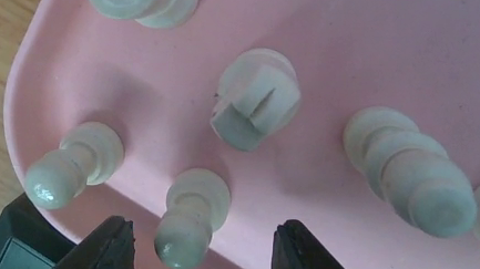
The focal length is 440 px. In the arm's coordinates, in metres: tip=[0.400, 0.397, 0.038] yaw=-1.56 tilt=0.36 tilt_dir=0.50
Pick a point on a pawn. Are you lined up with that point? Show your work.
Pawn: pixel (197, 197)
Spot straight below the gripper: (207, 242)
Offset right in the picture ≈ -0.004 m
Offset up in the picture ≈ 0.007 m
Picture right, in the arm's axes = (cos(yaw), sin(yaw)) = (cos(-1.56), sin(-1.56)) = (0.011, -1.000)
Picture up, in the arm's axes = (-sin(yaw), cos(yaw)) = (1.000, 0.011)
Move = offset right × picture right + offset up × picture up = -0.004 × (0.011, -1.000) + 0.007 × (1.000, 0.011) = (0.007, 0.004) m
Goal = tip + move = (0.400, 0.397) + (0.007, 0.004) = (0.407, 0.401) m
Distance to move = √(0.007² + 0.004²) = 0.008 m
Lined up (within 0.02 m)? 0.008 < 0.02, so yes
